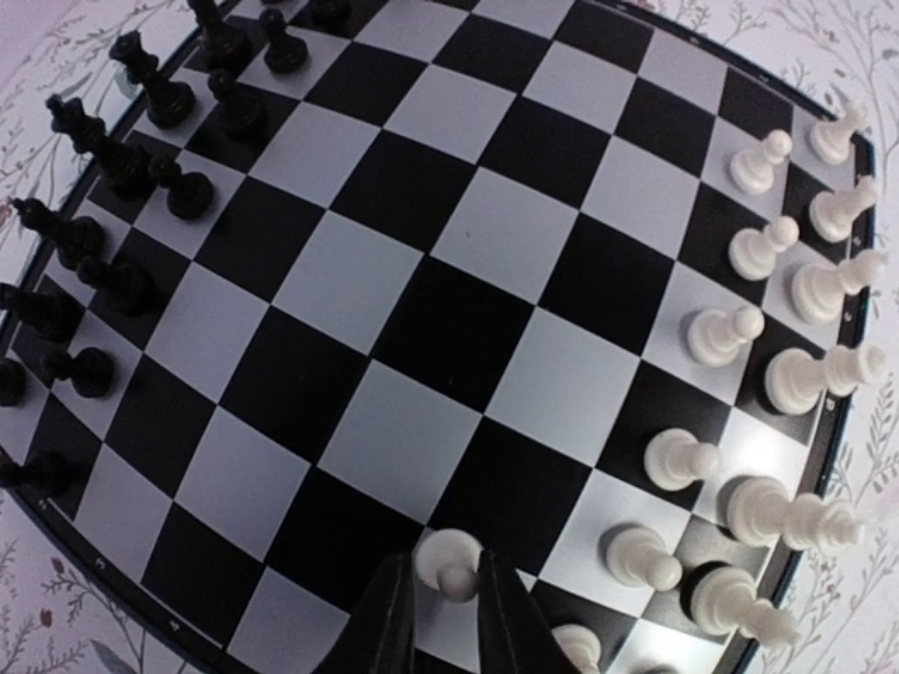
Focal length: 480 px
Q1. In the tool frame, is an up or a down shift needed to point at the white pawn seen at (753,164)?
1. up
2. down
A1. 1

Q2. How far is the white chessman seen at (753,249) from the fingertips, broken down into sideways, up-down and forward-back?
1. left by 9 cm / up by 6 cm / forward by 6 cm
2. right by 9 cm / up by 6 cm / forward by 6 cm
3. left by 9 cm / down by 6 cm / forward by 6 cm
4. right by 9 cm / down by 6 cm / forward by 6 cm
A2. 2

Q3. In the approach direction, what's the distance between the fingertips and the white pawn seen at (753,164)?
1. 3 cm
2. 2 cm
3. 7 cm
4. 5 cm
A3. 3

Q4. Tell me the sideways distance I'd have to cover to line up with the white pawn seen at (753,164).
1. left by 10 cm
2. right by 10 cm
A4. 2

